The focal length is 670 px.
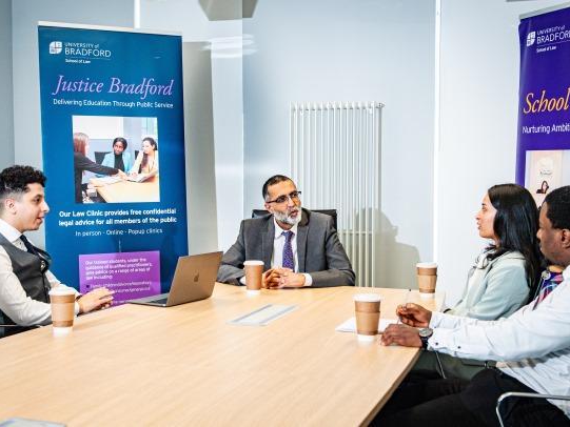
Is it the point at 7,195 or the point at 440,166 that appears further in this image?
the point at 440,166

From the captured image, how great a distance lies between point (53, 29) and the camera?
15.0 feet

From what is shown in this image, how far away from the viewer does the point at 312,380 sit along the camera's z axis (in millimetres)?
1945

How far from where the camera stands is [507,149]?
196 inches

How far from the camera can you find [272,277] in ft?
11.6

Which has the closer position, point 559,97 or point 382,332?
point 382,332

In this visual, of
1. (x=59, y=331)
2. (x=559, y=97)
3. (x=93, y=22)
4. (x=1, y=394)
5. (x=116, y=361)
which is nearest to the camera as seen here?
(x=1, y=394)

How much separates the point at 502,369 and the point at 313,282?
1.36 meters

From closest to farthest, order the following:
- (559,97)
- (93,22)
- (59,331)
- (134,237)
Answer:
(59,331) < (559,97) < (134,237) < (93,22)

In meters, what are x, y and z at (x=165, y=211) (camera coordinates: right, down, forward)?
(-0.88, -0.01, 4.94)

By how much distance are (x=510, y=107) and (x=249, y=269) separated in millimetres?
2590

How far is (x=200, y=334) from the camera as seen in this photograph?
2502 millimetres

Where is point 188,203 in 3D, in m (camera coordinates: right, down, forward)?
(-0.83, -0.09, 5.77)

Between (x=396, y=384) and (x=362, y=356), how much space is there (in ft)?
0.91

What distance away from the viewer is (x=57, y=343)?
2367 millimetres

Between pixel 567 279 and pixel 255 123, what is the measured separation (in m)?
3.85

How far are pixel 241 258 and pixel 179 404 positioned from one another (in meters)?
2.27

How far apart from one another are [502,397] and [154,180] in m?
3.36

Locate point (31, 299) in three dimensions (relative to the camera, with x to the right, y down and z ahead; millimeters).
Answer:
(-1141, 386, 2990)

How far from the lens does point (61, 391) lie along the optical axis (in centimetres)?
180

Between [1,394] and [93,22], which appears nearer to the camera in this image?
[1,394]

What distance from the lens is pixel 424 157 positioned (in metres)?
5.33

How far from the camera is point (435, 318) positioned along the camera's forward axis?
104 inches
